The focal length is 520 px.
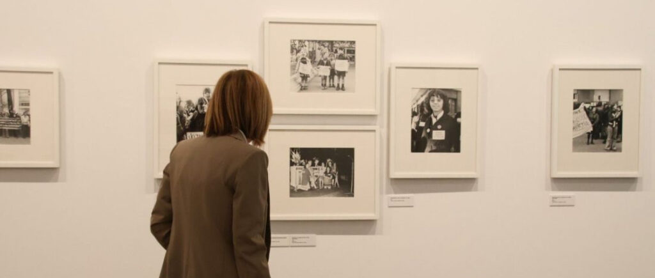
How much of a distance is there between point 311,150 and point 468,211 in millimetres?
1213

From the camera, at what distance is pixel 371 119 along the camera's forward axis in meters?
3.62

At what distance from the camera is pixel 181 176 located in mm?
2281

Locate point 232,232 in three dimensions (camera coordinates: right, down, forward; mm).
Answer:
(-408, 401, 2240)

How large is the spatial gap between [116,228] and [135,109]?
820mm

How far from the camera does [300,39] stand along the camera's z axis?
3545 millimetres

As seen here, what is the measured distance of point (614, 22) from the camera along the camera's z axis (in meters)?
3.81

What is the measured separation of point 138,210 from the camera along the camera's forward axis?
3553mm

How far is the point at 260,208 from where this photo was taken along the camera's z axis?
86.6 inches

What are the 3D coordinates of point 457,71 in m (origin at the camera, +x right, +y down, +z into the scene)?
(0.91, -0.47, 3.65)

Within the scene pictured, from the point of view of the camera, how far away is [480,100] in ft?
12.0

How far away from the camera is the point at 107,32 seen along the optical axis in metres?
3.51

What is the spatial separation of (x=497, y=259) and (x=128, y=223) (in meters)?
2.62

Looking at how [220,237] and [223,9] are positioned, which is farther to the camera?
[223,9]

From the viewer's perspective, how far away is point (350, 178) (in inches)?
142

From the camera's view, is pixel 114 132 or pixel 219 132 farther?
pixel 114 132

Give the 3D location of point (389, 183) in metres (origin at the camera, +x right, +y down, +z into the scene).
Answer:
(0.44, 0.31, 3.68)

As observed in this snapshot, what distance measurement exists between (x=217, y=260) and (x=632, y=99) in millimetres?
3186

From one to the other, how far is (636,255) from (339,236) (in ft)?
7.33

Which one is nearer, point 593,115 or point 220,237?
point 220,237

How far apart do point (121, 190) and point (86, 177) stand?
0.25 meters
